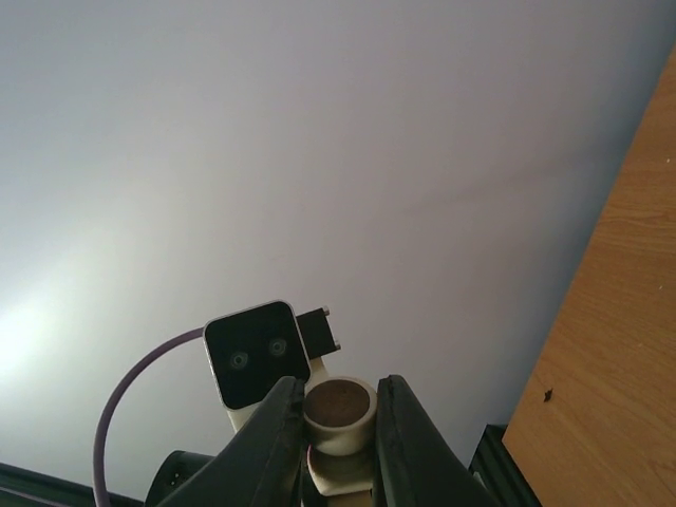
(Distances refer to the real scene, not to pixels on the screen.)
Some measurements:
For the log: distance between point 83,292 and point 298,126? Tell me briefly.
My estimate is 38.3 cm.
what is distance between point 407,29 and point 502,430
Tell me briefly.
Around 55.8 cm, point to point.
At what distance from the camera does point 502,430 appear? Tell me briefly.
I'd estimate 58.5 cm.
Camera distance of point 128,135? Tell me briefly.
The camera is 54.0 cm from point 128,135.
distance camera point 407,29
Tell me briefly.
Close to 51.3 cm.
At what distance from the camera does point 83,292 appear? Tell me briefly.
Looks like 58.3 cm.
